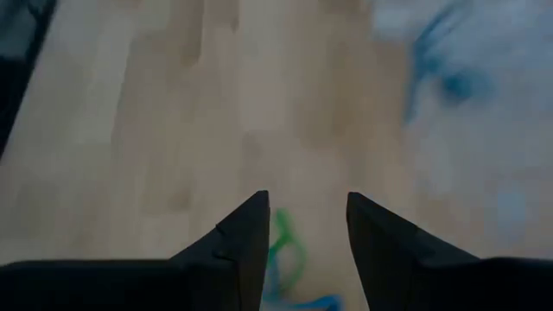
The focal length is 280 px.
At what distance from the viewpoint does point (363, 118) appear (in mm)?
246

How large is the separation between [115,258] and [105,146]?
0.111 metres

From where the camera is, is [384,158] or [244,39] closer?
[384,158]

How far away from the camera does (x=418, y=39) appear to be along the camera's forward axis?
0.270m

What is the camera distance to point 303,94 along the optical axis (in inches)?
10.43

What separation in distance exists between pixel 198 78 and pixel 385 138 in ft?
0.636

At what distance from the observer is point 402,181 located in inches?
8.65

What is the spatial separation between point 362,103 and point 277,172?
0.323 feet

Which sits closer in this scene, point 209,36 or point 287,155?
point 287,155

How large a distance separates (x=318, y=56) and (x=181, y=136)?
0.155 metres

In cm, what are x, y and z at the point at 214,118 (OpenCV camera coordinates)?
(-6.1, -3.6, 26.9)

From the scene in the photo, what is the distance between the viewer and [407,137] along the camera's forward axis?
9.18 inches

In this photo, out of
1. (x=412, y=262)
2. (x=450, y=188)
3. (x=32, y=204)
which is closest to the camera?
(x=412, y=262)

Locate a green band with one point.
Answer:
(283, 242)

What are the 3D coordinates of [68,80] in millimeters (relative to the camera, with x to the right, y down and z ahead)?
(-241, -87, 319)

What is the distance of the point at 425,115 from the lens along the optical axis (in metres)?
0.238

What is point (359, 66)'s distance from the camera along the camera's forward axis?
268 mm

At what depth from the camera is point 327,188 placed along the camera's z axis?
22.6cm
